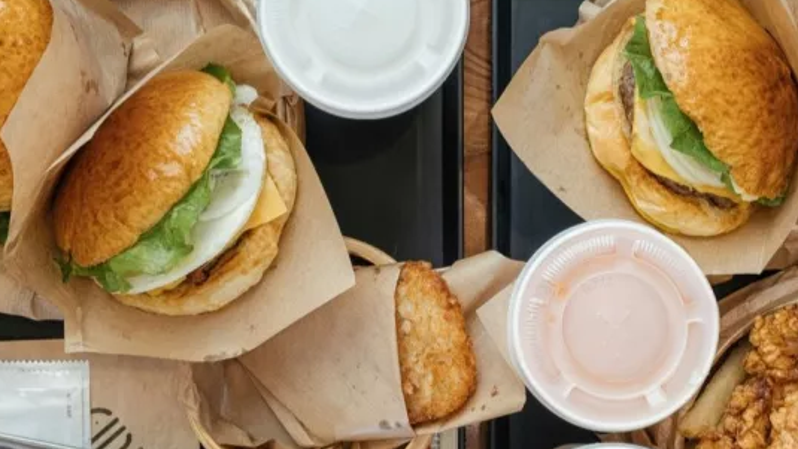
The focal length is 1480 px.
**Ignore everything else; how wide is the white plastic cup lid seen at <613, 325>?
A. 8.9 cm B. 4.4 cm**
A.

**What's the distance to the sesame-free burger bun seen at <728, 82> from the camera position?
A. 42.5 cm B. 61.3 cm**
B.

